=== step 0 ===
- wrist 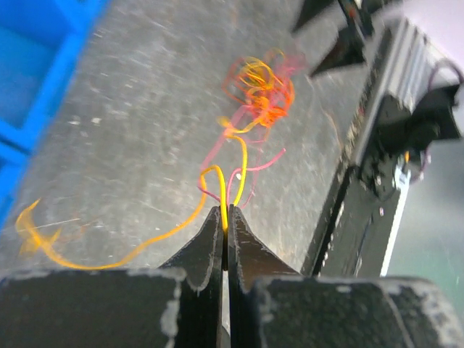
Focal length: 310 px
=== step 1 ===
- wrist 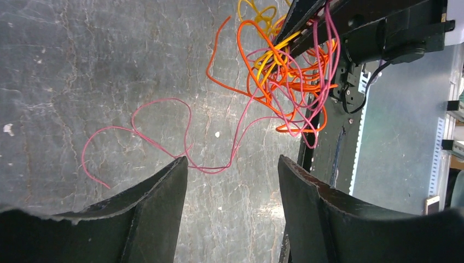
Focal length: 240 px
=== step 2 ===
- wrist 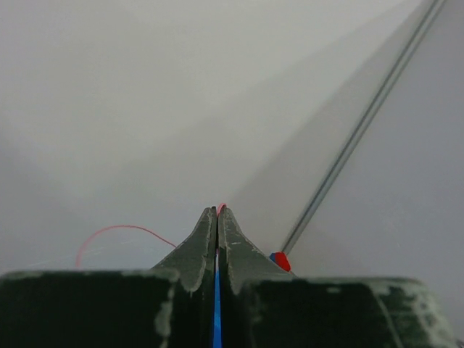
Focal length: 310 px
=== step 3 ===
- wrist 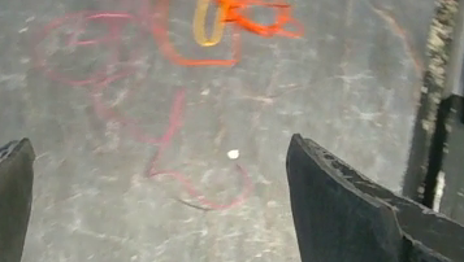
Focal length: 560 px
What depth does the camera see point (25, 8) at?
about 16.7 inches
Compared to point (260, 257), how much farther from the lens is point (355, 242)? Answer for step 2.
about 34.4 inches
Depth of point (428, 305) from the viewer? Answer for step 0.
about 1.2 inches
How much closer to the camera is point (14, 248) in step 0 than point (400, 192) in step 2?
21.0 inches
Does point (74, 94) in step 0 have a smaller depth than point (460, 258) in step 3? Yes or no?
no
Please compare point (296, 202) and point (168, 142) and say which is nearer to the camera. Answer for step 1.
point (296, 202)
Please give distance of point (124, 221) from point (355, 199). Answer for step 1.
about 3.0 inches
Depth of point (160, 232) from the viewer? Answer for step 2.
about 24.8 inches
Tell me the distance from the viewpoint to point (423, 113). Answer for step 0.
about 18.4 inches
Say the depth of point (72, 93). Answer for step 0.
about 15.1 inches
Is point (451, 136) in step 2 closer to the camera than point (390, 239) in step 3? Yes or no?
no
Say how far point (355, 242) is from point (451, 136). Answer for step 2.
about 15.3 inches
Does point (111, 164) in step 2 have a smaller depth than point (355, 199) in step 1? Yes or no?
no
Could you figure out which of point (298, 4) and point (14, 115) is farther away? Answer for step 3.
point (298, 4)
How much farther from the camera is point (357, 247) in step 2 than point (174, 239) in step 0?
22.1 inches
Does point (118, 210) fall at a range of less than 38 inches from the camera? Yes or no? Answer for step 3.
yes
